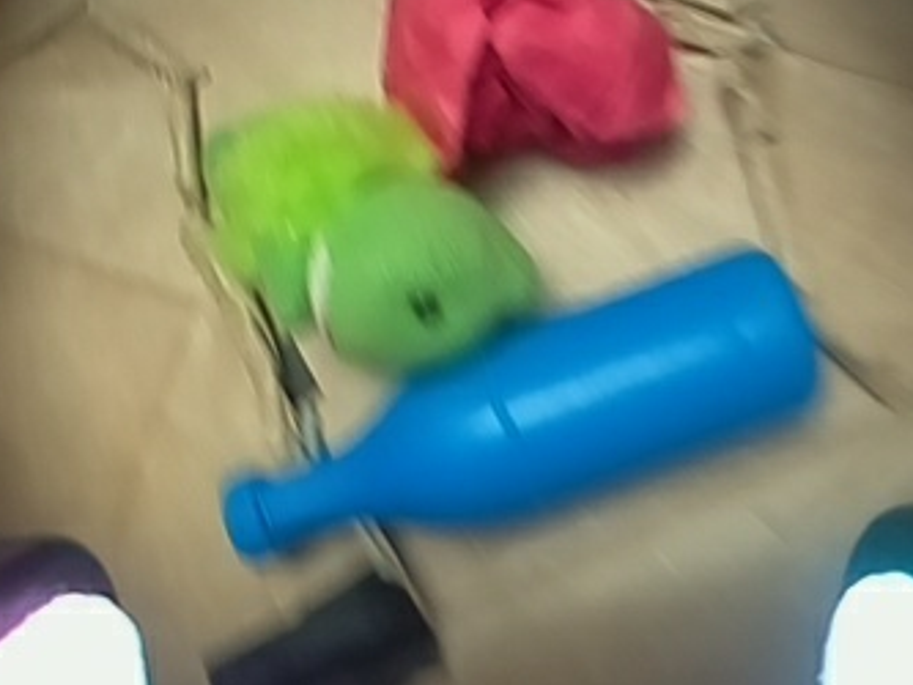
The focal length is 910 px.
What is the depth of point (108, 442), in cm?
18.4
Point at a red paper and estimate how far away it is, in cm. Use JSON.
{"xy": [527, 47], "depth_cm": 15.1}
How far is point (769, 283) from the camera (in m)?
0.154
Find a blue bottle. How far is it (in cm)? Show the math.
Pixel: (541, 401)
Edges: (225, 524), (813, 321)
Apparent size = √((813 − 225)² + (524 − 321)²) = 622 px
Physical size ≈ 11.0 cm
Depth = focal length × physical size ÷ apparent size = 910 × 11.0 ÷ 622 = 16.1 cm
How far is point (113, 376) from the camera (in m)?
0.185
